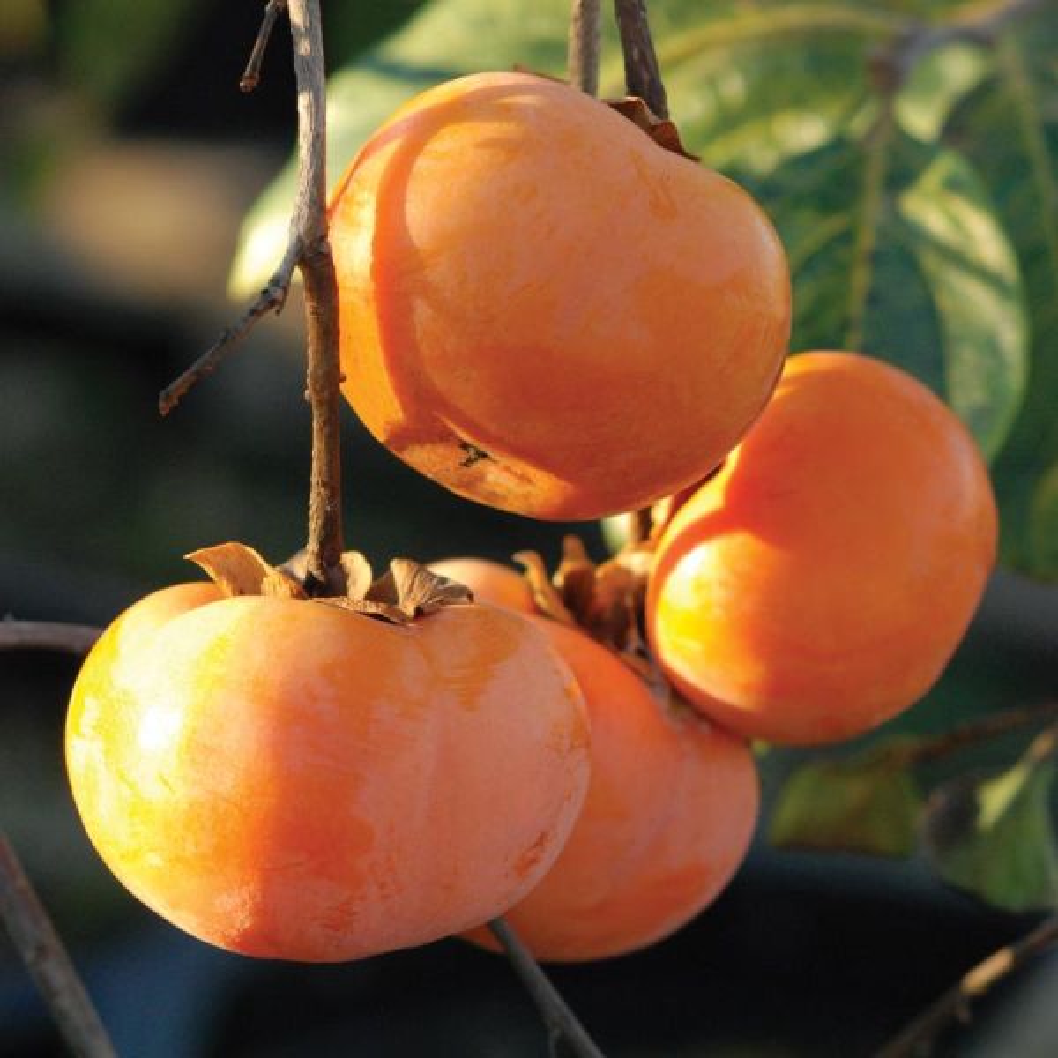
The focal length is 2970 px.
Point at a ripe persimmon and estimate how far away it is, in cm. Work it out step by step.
Pixel: (325, 767)
Edges: (67, 753), (586, 782)
Span in the image = √((586 - 67)² + (782 - 753)²) = 520 px
Physical span ≈ 7.5 cm
Distance = focal length · physical span / span in the image = 2970 · 7.5 / 520 = 42.8 cm
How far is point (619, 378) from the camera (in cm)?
42.5
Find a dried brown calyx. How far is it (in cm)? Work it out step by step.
Pixel: (341, 588)
Edges: (186, 556), (471, 602)
Span in the image = √((471 - 186)² + (602 - 556)²) = 289 px
Physical span ≈ 4.4 cm
Distance = focal length · physical span / span in the image = 2970 · 4.4 / 289 = 45.2 cm
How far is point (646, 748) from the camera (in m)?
0.51
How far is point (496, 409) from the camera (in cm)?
42.6
